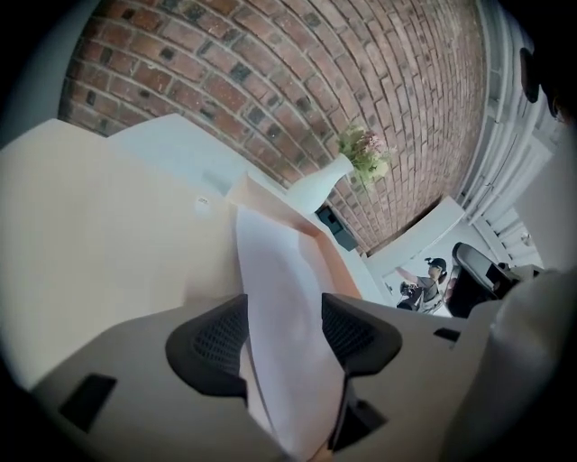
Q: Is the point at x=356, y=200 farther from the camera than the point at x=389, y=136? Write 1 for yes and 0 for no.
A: 1
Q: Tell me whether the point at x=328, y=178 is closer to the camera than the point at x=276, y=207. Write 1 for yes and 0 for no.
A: 0
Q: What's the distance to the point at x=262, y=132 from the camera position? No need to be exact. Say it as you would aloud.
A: Thirty-four centimetres
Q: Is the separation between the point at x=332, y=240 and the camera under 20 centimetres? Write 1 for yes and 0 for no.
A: 0
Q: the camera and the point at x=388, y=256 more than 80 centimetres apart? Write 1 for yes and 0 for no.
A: 1
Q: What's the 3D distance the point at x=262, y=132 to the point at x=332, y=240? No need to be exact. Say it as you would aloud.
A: Thirty-four centimetres
